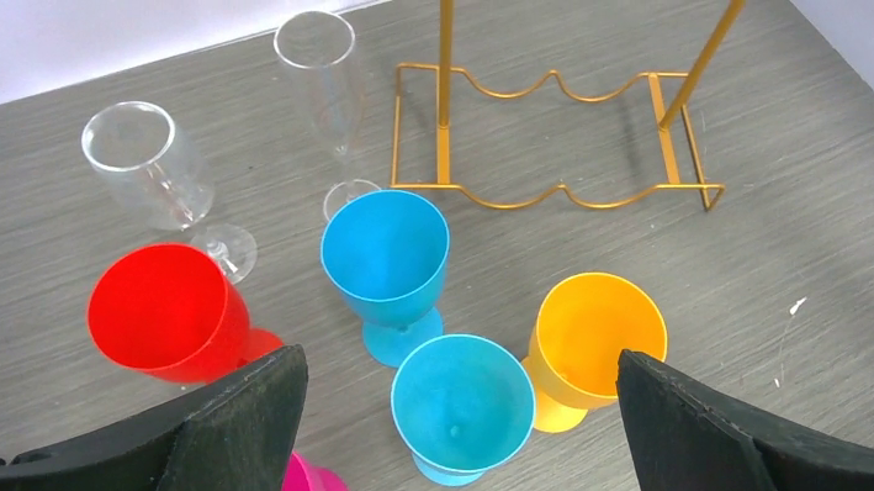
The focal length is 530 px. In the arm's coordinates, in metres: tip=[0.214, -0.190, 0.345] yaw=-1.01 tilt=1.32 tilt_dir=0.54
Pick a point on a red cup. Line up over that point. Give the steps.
Red cup: pixel (163, 310)
Spot straight below the gripper: (434, 490)
Gap right in the picture ≈ -0.197 m
Gap up in the picture ≈ 0.109 m
Picture right, in the arm's axes = (cos(yaw), sin(yaw)) = (cos(-1.01), sin(-1.01)) = (0.532, -0.847)
Picture up, in the arm's axes = (-sin(yaw), cos(yaw)) = (0.847, 0.532)
Move = gap right · picture right + gap up · picture up = -0.197 · (0.532, -0.847) + 0.109 · (0.847, 0.532) = (-0.012, 0.225) m
Goal = tip + move = (0.214, -0.190) + (-0.012, 0.225) = (0.202, 0.035) m
Length of the move = √((-0.012)² + 0.225²) = 0.225 m
Lined up already (within 0.02 m)? 0.225 ≥ 0.02, so no
